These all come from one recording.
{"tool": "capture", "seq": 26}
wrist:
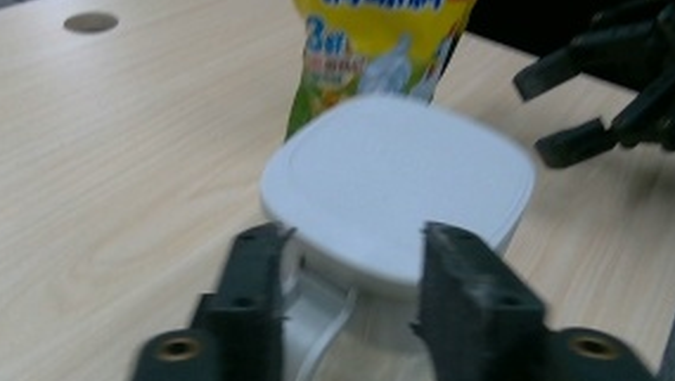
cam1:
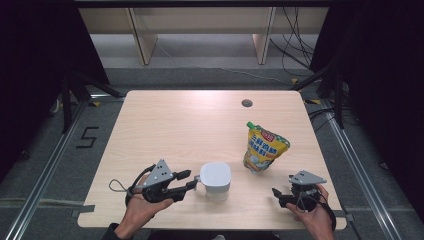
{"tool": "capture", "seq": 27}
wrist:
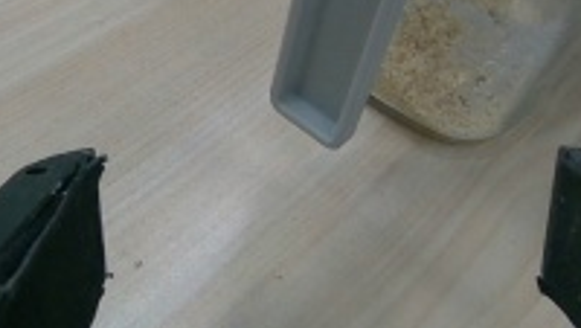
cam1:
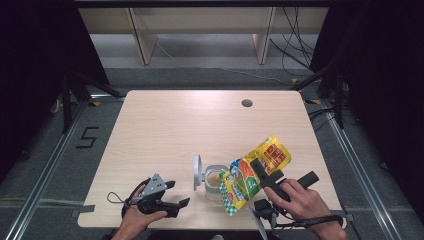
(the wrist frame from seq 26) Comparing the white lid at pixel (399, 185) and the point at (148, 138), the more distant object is the point at (148, 138).
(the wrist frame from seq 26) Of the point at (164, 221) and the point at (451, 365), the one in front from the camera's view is the point at (451, 365).
